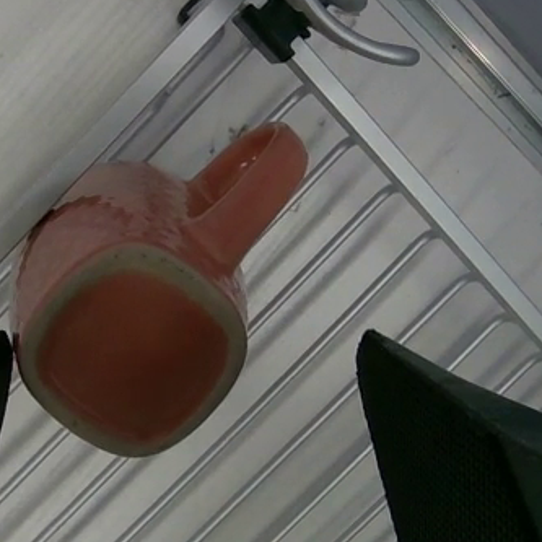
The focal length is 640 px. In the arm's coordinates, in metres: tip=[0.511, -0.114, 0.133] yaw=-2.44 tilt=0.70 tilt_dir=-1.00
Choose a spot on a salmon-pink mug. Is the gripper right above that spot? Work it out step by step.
Salmon-pink mug: pixel (131, 336)
Where the gripper would land: (179, 332)
Offset right in the picture ~ -0.012 m
Offset up in the picture ~ 0.005 m
Picture right, in the arm's axes = (cos(yaw), sin(yaw)) = (cos(-2.44), sin(-2.44)) = (-0.764, -0.645)
Picture up, in the arm's axes = (-sin(yaw), cos(yaw)) = (0.645, -0.764)
Move = offset right * picture right + offset up * picture up = -0.012 * (-0.764, -0.645) + 0.005 * (0.645, -0.764) = (0.012, 0.004) m
Target = tip + move = (0.511, -0.114) + (0.012, 0.004) = (0.523, -0.110) m
Distance to move = sqrt(0.012**2 + 0.004**2) = 0.013 m
Lined up (within 0.02 m)? 0.013 < 0.02, so yes
